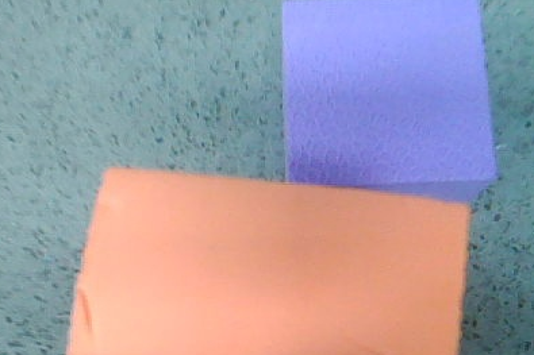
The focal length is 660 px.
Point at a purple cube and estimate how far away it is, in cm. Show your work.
Position in the image: (387, 105)
Opposite edges: (284, 103), (486, 95)
Apparent size = √((486 - 284)² + (103 - 95)²) = 202 px
True size ≈ 6.0 cm
Distance = focal length × true size / apparent size = 660 × 6.0 / 202 = 19.6 cm
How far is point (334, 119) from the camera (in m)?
0.199
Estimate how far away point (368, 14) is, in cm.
20.5
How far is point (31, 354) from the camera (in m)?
0.250
